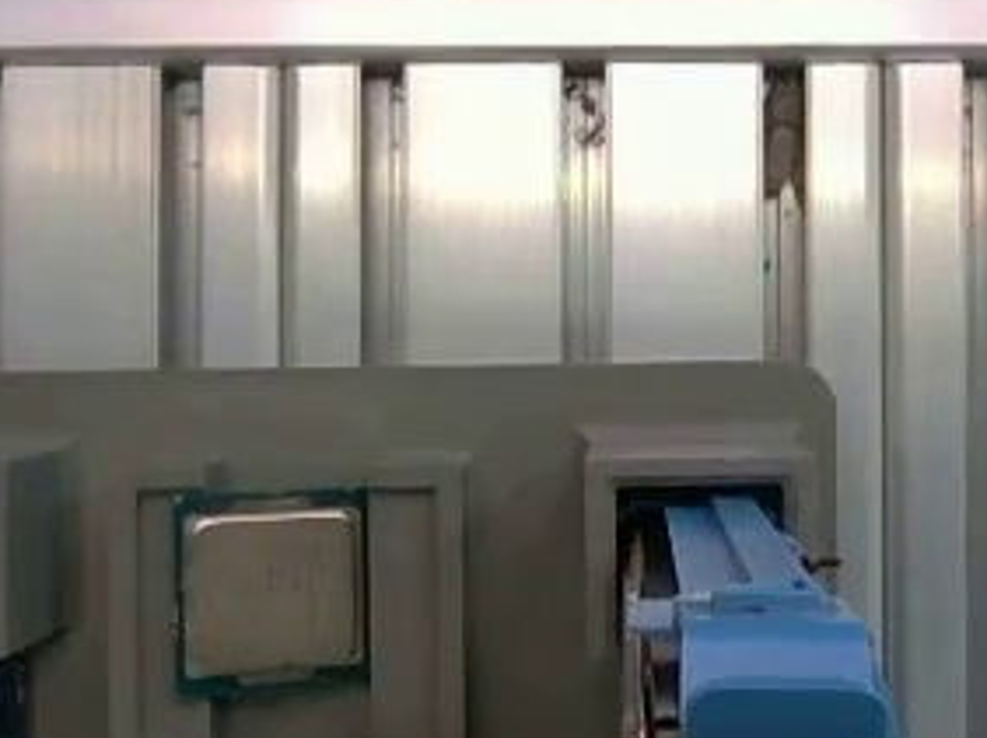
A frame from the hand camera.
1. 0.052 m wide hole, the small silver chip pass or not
Yes.
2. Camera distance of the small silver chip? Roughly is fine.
~0.26 m.
